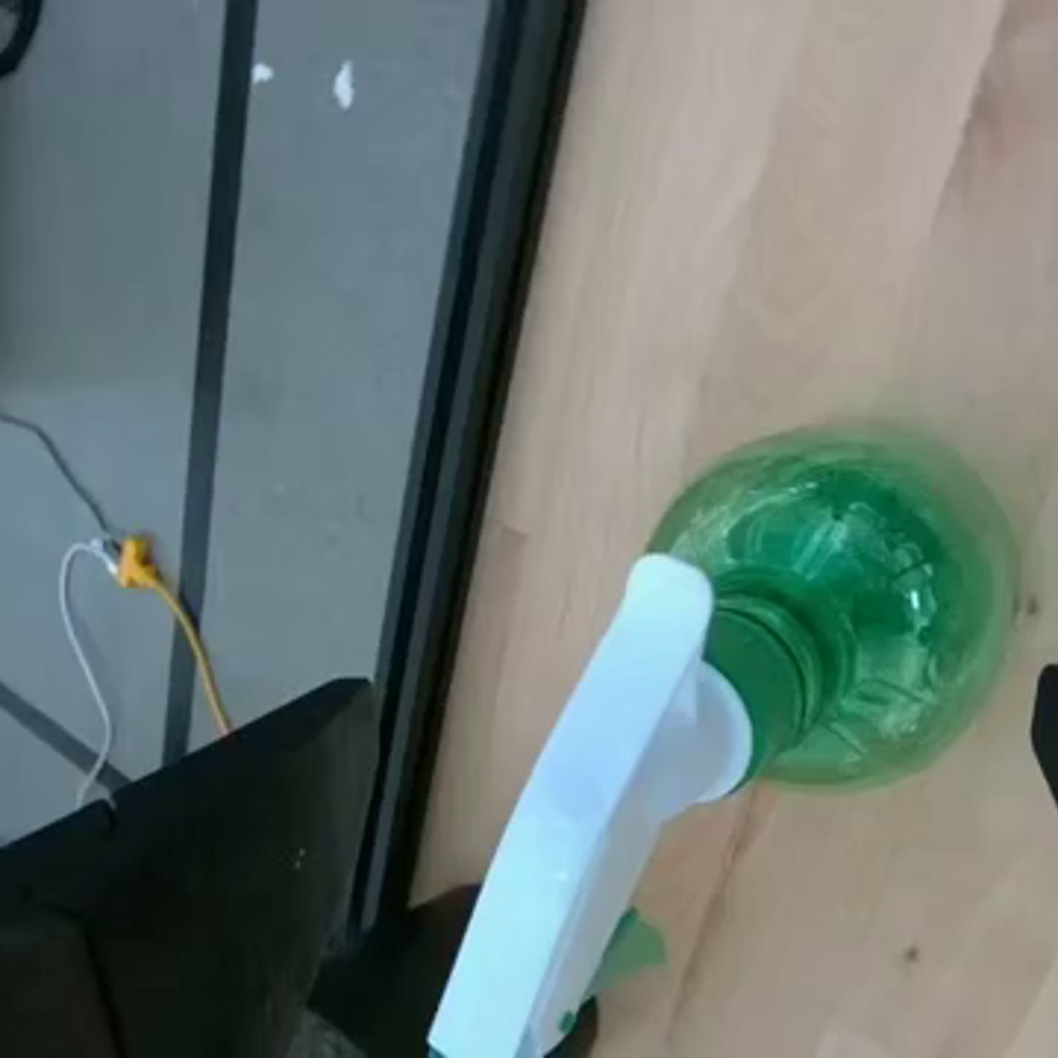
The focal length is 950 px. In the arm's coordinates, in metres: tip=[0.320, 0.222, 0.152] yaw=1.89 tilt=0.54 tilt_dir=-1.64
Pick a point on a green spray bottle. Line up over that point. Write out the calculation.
Green spray bottle: at (844, 612)
Where the gripper would land: (891, 566)
Offset right in the picture ~ -0.006 m
Offset up in the picture ~ -0.008 m
Picture right, in the arm's axes = (cos(yaw), sin(yaw)) = (cos(1.89), sin(1.89)) = (-0.314, 0.949)
Picture up, in the arm's axes = (-sin(yaw), cos(yaw)) = (-0.949, -0.314)
Move = offset right * picture right + offset up * picture up = -0.006 * (-0.314, 0.949) + (-0.008) * (-0.949, -0.314) = (0.009, -0.003) m
New position = tip + move = (0.320, 0.222) + (0.009, -0.003) = (0.329, 0.219) m
Length of the move = sqrt(0.009**2 + (-0.003)**2) = 0.009 m
Already lined up (within 0.02 m)? 0.009 < 0.02, so yes
